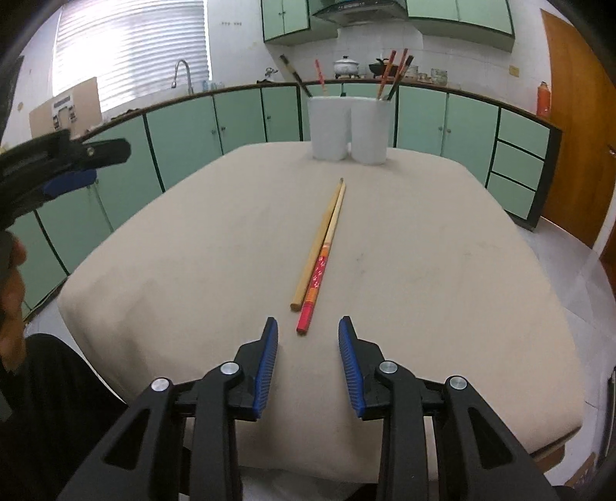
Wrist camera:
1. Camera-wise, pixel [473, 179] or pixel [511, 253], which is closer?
pixel [511, 253]
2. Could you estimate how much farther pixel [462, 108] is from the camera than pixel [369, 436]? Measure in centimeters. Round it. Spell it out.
ninety-five centimetres
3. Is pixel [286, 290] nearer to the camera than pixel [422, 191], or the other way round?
pixel [286, 290]
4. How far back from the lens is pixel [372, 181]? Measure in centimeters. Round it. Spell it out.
thirty-two centimetres
